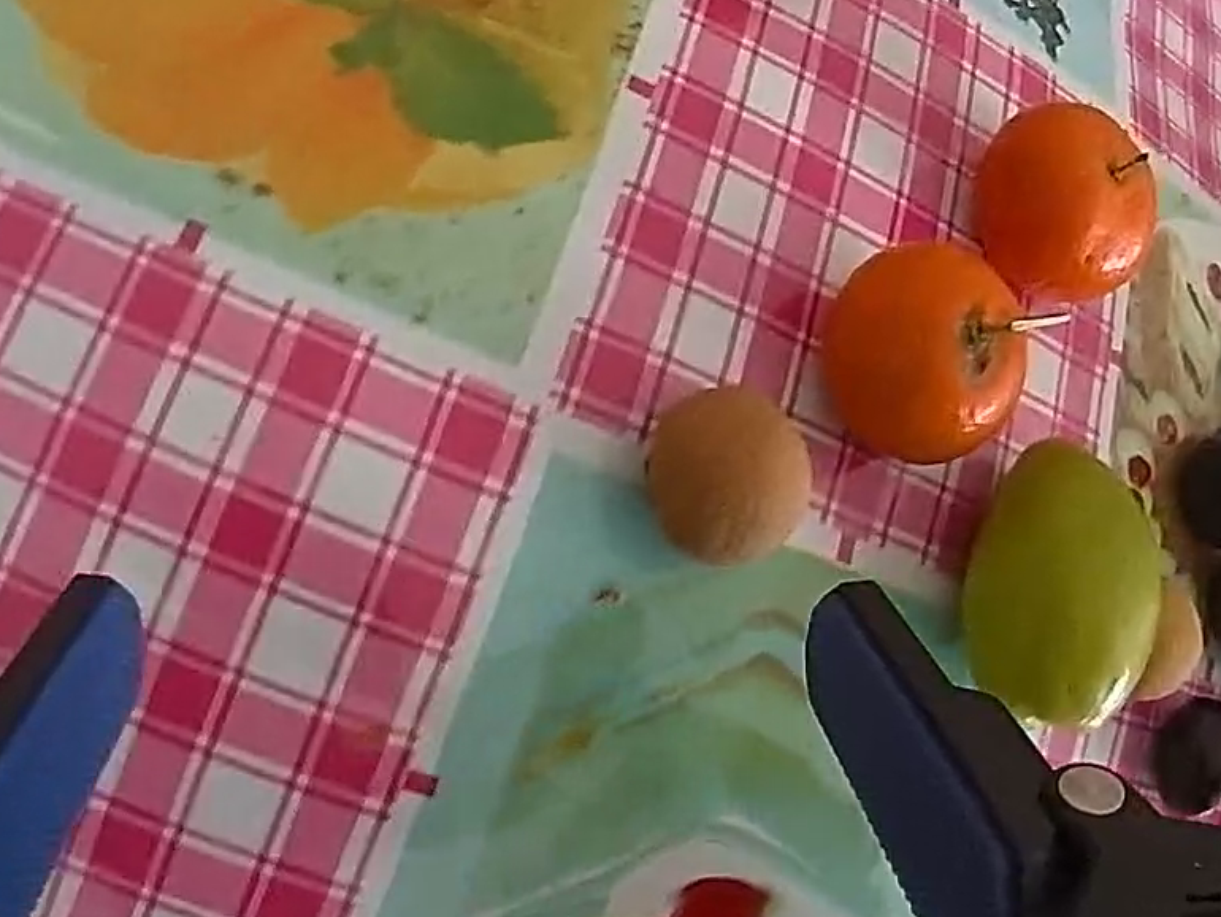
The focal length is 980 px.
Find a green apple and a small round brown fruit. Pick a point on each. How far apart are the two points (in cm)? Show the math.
Green apple: at (1064, 578), depth ≈ 13.7 cm
Small round brown fruit: at (730, 471), depth ≈ 13.7 cm
Gap in the image plane ≈ 6.5 cm
Depth gap = 13.7 - 13.7 = 0.0 cm
Straight-line distance = √(gap in the image plane² + depth gap²) = √(6.5² + 0.0²) = 6.5 cm
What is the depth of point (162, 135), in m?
0.15
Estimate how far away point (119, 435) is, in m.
0.14
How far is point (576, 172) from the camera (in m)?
0.17
